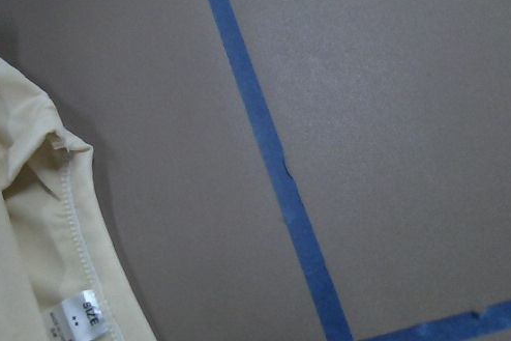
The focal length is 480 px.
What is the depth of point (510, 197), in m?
0.197
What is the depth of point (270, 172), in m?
0.214
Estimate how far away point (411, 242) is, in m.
0.197
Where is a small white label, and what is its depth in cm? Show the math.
Pixel: (73, 322)
Endpoints: (49, 334), (101, 310)
Size in the image = √((101 − 49)² + (334 − 310)²) = 57 px
Real size ≈ 2.5 cm
Distance from the camera = focal length × real size ÷ size in the image = 480 × 2.5 ÷ 57 = 21.1 cm
